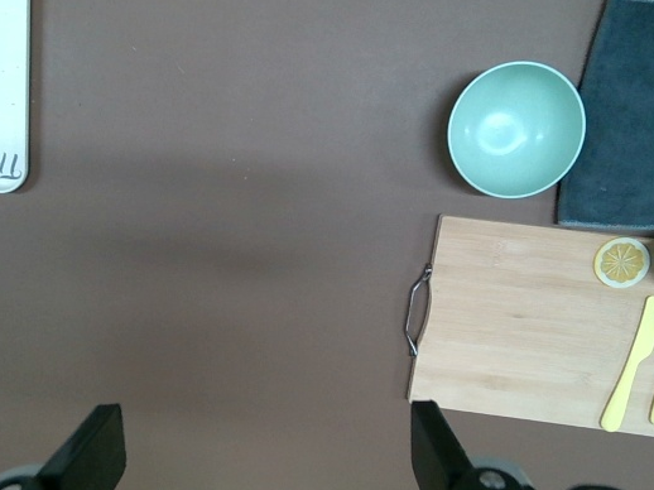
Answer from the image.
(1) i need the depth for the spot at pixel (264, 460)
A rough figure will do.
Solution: Estimated at 0.64 m.
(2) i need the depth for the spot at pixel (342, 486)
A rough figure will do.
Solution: Estimated at 0.65 m.
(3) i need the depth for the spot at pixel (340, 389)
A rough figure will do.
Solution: Estimated at 0.62 m.
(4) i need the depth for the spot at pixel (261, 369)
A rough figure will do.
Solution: Estimated at 0.61 m.
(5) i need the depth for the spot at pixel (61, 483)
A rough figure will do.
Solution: Estimated at 0.11 m.
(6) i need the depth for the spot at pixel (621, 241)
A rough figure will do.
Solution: Estimated at 0.55 m.
